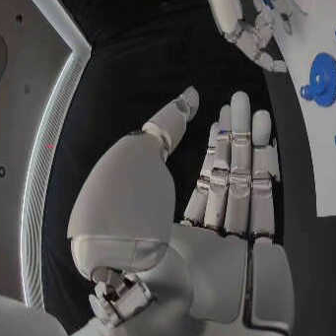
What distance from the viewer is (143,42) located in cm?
101.1

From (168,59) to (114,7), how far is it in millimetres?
1012

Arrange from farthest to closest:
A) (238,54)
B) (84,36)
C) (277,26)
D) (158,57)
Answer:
(84,36) → (158,57) → (238,54) → (277,26)

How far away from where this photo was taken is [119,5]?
3.204ft

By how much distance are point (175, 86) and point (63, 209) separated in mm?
1133

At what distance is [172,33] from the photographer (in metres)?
0.901

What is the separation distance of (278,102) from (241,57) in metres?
0.555

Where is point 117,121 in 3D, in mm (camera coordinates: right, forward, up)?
(-349, 871, 249)

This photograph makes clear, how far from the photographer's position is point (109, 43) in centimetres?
129.7

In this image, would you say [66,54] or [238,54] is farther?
[66,54]

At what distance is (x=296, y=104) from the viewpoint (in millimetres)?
186

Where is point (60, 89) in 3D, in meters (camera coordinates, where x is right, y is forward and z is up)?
(-1.257, 1.158, 0.678)

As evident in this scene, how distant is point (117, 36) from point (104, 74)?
59.5 cm

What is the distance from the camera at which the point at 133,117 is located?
82.2 cm

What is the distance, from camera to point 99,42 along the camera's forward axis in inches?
54.03

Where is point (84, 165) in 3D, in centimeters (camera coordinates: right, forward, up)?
(-62.8, 90.7, 0.4)

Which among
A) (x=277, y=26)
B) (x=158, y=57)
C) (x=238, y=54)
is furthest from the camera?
(x=158, y=57)

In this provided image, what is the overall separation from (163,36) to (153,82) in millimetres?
444

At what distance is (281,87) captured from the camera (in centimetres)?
24.0

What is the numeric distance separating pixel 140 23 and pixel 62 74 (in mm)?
1037

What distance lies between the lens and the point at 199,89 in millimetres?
688

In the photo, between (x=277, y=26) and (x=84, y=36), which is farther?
(x=84, y=36)

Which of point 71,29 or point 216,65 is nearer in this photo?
point 216,65
